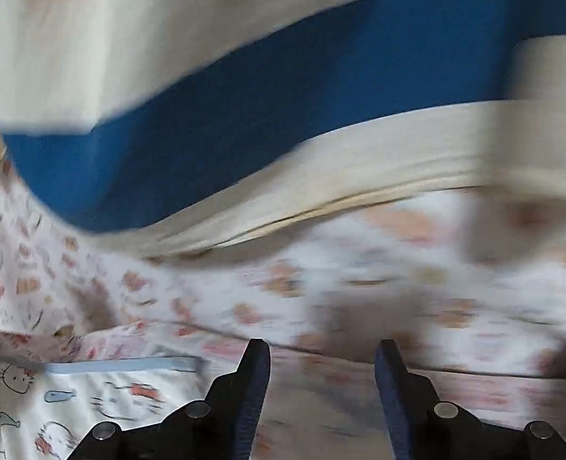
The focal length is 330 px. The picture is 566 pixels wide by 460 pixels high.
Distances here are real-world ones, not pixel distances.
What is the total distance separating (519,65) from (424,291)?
148 millimetres

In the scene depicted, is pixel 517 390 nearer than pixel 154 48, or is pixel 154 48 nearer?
pixel 154 48

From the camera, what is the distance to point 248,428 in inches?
3.16

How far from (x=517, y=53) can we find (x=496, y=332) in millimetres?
187

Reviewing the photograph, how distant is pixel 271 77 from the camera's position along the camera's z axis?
11.8 cm

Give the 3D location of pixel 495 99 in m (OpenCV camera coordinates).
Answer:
(0.096, -0.065, 0.121)

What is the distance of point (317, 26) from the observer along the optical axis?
11.2 cm

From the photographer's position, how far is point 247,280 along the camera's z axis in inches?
9.50

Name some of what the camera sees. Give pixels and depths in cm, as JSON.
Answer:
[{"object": "bear-print sheet", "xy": [430, 277], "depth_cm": 18.4}]

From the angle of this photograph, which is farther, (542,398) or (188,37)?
(542,398)

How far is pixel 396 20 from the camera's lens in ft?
0.39

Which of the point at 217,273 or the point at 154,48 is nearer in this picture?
the point at 154,48

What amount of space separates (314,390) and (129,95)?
0.664 ft

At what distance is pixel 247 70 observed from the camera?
0.11 meters

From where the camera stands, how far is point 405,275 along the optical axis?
0.19 metres

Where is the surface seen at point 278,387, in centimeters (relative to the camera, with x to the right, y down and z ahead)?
(-0.5, 10.8, 20.7)

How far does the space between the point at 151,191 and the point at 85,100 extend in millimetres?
56

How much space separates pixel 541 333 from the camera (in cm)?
17.2
